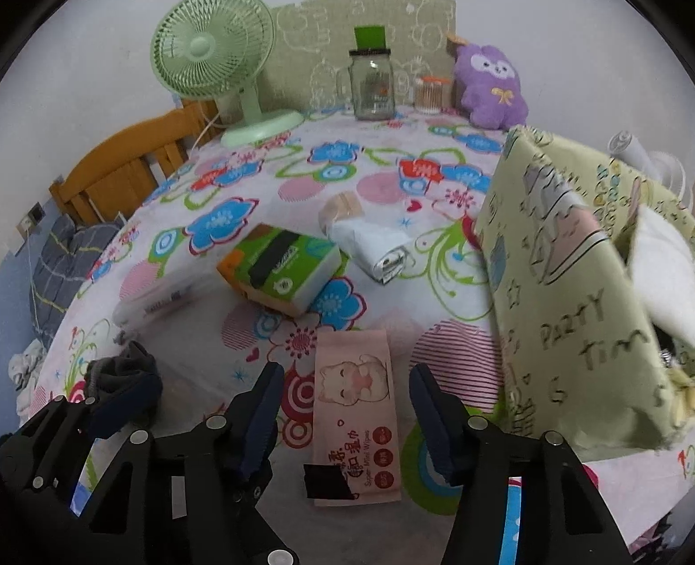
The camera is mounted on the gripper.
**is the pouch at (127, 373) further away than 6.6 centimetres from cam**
yes

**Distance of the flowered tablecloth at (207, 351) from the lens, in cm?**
Looks like 15.9 centimetres.

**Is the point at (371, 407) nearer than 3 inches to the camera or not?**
no

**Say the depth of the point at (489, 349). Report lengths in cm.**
I'd say 14.0 centimetres.

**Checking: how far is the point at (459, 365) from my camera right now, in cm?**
Approximately 13.6 centimetres.

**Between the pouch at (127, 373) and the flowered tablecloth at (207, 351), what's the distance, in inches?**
About 2.3 inches.

